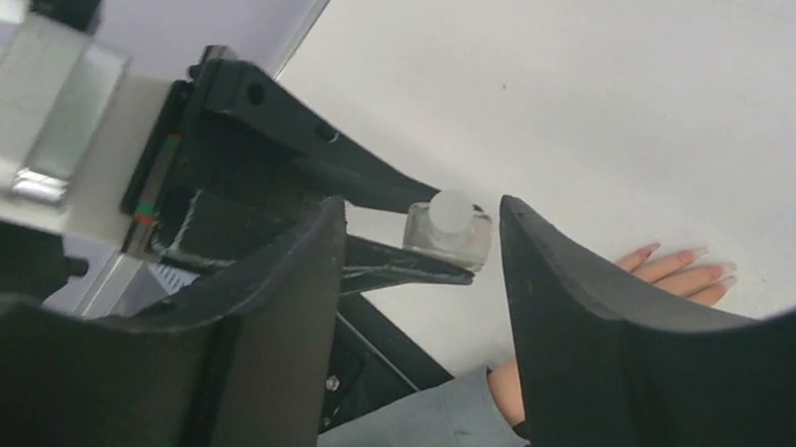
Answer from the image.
Seen from the wrist camera, the grey sleeve is offset from the fingertips by 24 mm right.
The small translucent whitish bottle is at a depth of 197 mm.
Measured left/right from the fingertips, the small translucent whitish bottle sits 9 mm right.
In the gripper's forward direction, the gap from the tips to the grey sleeve measures 15 mm.
